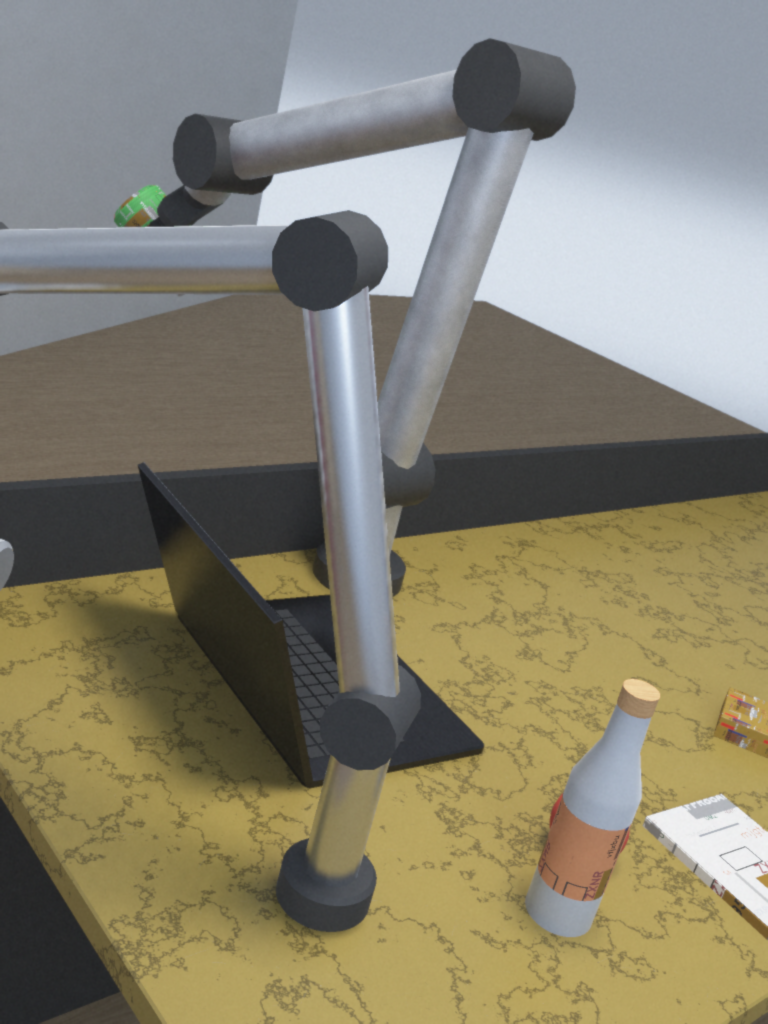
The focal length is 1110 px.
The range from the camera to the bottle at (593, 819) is 0.898 m.
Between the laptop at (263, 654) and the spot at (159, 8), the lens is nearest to the laptop at (263, 654).
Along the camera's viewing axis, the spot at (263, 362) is 4.842 m out.
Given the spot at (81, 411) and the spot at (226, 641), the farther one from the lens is the spot at (81, 411).
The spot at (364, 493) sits 0.773 m from the camera.
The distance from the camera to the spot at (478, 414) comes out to 4.872 m.
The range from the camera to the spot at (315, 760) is 1.067 m.
